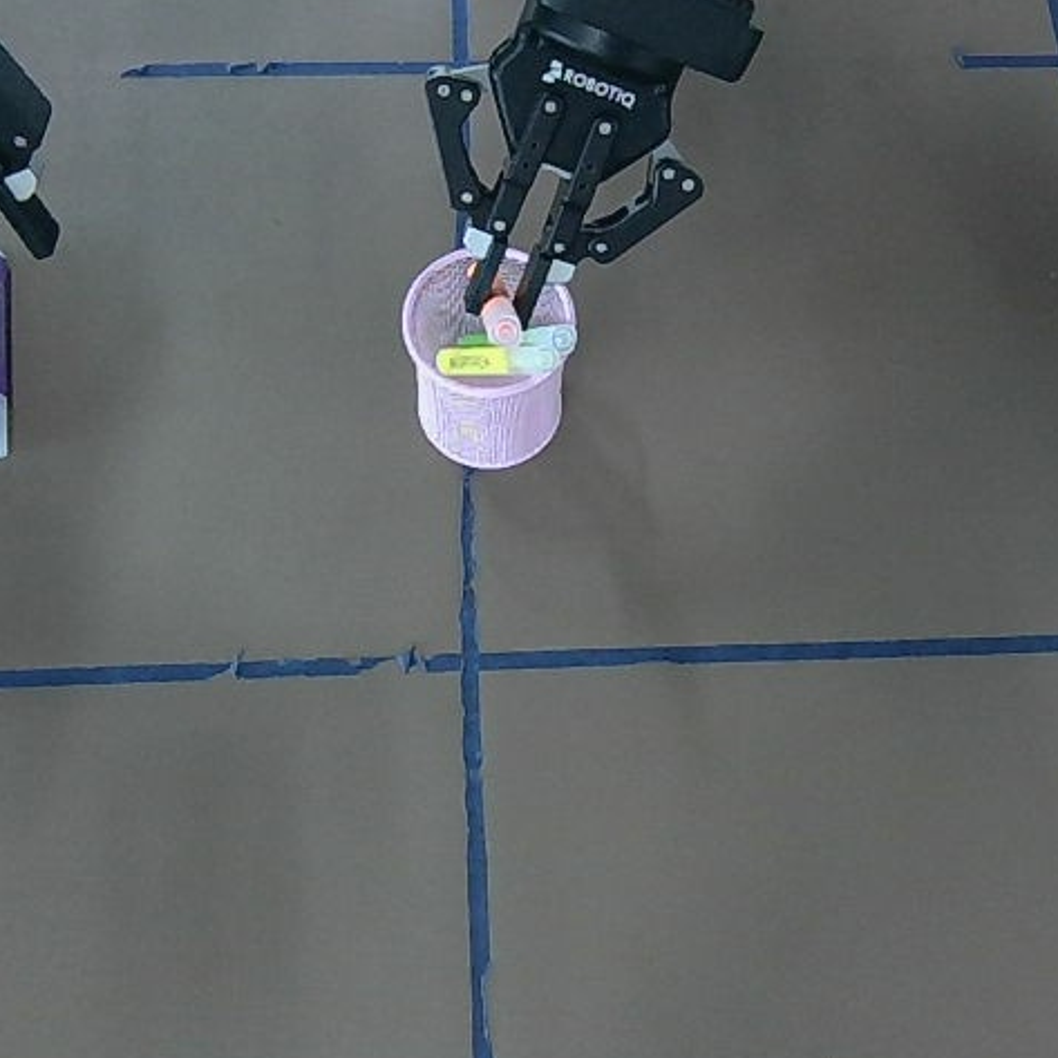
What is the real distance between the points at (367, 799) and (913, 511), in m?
0.345
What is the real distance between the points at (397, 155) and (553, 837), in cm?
43.4
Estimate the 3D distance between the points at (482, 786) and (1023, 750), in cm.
29.1
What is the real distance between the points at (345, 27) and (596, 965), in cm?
60.8
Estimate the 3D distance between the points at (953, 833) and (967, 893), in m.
0.032
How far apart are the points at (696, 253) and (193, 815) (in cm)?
43.8
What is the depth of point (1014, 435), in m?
0.908
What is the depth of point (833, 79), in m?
1.009
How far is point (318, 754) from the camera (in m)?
0.810
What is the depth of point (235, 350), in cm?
91.0
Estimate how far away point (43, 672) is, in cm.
81.9
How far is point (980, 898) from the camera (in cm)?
79.3
